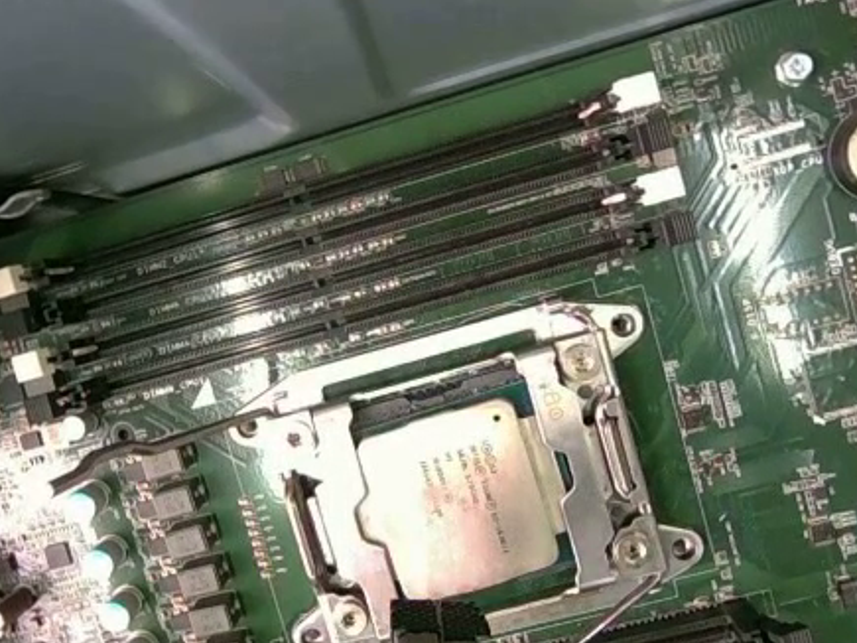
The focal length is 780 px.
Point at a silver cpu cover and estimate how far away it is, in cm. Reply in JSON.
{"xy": [414, 500], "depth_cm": 18.4}
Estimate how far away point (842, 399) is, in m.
0.181
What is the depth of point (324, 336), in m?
0.189
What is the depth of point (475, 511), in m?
0.183
